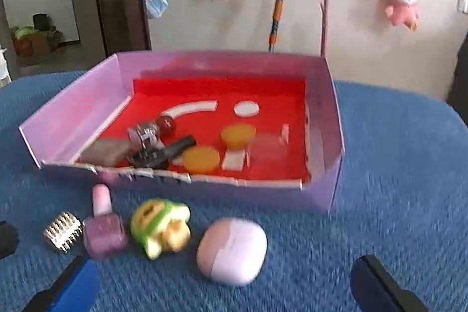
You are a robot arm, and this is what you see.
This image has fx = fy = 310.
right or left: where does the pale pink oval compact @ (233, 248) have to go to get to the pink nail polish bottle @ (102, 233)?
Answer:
left
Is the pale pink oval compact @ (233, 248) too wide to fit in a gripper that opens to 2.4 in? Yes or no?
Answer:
no
